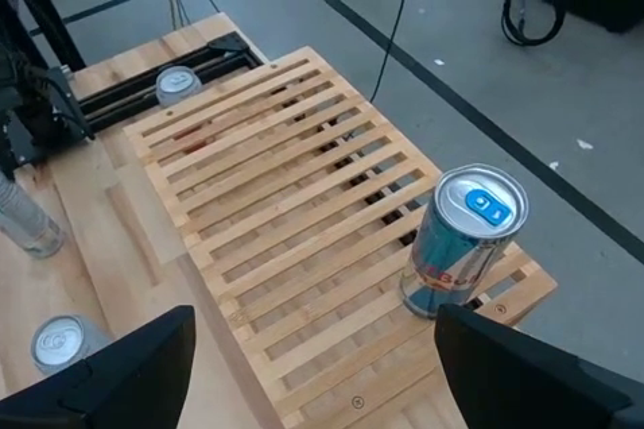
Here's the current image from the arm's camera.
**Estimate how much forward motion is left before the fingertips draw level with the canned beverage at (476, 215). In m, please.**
0.143 m

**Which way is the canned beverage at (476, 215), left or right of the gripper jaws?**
right

